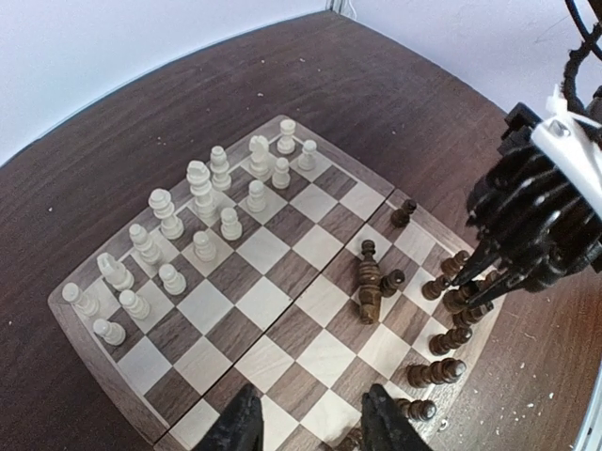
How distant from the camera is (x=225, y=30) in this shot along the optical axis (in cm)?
44.5

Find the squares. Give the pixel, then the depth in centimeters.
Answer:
[336,301], 22.5 centimeters

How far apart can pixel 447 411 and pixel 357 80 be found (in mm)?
417

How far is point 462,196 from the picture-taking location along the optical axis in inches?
12.98

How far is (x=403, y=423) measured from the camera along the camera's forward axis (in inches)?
2.64

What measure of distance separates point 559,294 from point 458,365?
0.780ft

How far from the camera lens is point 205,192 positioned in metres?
0.221

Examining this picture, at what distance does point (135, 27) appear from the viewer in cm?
33.0

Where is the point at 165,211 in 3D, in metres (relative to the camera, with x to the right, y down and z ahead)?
(-0.101, -0.016, 0.205)

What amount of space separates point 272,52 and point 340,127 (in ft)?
0.642

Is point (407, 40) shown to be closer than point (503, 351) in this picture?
No

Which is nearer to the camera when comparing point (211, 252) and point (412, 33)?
point (211, 252)

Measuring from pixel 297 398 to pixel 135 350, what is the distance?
0.115 meters

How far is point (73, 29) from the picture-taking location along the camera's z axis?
261 millimetres

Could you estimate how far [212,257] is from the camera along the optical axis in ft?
0.743

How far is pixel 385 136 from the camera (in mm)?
359

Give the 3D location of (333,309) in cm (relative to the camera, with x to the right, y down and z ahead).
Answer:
(1.7, 5.4, 22.2)

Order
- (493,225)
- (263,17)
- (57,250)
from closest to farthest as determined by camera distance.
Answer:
(493,225)
(57,250)
(263,17)
